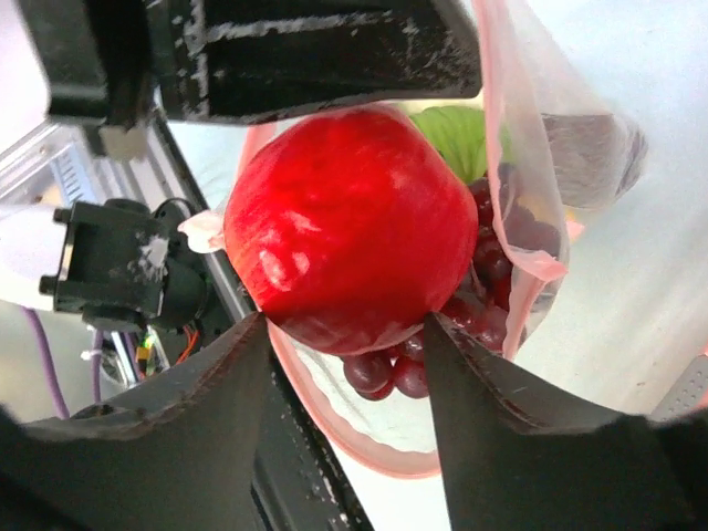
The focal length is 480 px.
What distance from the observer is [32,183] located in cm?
54.5

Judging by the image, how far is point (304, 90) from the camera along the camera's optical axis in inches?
4.80

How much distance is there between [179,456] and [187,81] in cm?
7.9

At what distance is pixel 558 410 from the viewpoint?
7.3 cm

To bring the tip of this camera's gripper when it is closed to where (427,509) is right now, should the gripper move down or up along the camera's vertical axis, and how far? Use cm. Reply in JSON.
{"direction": "down", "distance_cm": 16.2}

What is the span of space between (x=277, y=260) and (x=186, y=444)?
65 millimetres

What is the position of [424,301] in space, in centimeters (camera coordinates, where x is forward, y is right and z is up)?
(13.8, 2.0, -1.0)

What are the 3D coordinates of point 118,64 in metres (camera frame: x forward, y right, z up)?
(0.091, -0.045, 0.039)

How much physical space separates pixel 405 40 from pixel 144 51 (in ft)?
0.201

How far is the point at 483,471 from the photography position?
77 mm

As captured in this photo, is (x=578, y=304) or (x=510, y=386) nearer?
(x=510, y=386)

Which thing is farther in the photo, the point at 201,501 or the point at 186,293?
the point at 186,293

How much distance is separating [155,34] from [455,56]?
0.074 meters

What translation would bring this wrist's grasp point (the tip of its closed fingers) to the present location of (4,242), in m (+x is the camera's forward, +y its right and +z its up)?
(0.140, -0.214, 0.032)

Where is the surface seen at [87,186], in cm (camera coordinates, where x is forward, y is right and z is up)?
(52.3, -29.6, 8.8)

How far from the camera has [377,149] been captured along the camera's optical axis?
128 mm

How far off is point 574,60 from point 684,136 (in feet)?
0.364

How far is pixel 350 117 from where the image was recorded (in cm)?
13.4

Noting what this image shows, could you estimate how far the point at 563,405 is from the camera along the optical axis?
0.076m

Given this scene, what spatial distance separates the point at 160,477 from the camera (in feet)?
0.195

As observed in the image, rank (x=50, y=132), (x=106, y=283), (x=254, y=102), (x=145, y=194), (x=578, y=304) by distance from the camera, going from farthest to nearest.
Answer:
1. (x=50, y=132)
2. (x=145, y=194)
3. (x=578, y=304)
4. (x=106, y=283)
5. (x=254, y=102)

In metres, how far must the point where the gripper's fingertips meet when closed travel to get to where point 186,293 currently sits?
0.287

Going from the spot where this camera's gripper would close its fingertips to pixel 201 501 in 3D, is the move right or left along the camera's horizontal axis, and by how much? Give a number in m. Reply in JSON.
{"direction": "left", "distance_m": 0.022}

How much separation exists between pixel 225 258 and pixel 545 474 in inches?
16.40

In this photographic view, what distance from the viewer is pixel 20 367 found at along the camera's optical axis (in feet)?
1.554

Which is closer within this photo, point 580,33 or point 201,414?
point 201,414

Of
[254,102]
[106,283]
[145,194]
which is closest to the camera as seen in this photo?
[254,102]
